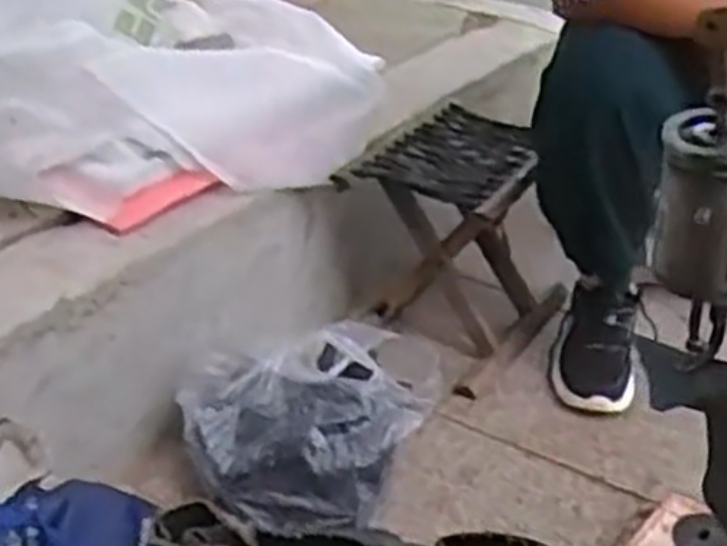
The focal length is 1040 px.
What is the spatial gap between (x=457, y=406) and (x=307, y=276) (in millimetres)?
291

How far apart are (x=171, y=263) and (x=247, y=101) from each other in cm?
24.9

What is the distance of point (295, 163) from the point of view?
1.46 metres

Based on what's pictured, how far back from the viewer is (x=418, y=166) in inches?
55.15

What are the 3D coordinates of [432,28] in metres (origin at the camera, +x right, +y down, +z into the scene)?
(0.133, -0.471, 1.998)

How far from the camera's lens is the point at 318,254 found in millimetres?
1505

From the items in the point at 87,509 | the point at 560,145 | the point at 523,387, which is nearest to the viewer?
the point at 87,509

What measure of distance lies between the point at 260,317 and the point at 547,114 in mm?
486

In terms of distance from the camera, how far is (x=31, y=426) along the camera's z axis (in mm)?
1191

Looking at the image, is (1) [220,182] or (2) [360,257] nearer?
(1) [220,182]

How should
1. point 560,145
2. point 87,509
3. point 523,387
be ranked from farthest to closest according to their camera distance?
point 523,387
point 560,145
point 87,509

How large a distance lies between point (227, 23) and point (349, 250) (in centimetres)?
40.2

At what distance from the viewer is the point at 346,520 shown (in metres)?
1.17

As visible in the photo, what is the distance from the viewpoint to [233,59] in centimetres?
136.2

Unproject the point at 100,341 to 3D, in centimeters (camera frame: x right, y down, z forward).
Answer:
(-30.0, 7.9, 123.5)

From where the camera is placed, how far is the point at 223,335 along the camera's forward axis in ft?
4.55

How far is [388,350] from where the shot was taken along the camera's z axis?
1.32 meters

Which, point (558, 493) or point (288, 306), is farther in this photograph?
point (288, 306)

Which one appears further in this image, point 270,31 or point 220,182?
point 270,31

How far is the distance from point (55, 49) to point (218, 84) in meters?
0.21

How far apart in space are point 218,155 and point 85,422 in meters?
0.38

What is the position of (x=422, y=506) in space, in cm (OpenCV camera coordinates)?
(7.1, 27.8, 124.1)

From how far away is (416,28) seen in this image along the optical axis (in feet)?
6.64
